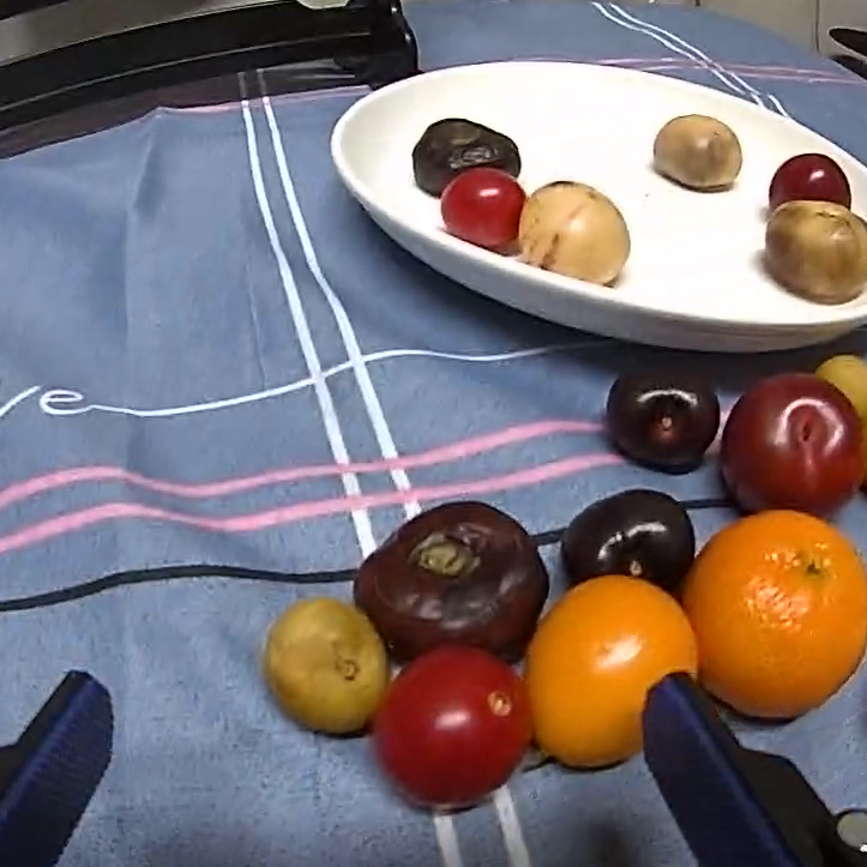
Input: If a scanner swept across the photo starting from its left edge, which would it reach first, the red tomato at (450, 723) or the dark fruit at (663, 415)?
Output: the red tomato
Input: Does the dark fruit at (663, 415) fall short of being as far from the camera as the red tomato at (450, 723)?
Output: no
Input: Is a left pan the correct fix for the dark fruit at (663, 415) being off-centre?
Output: no
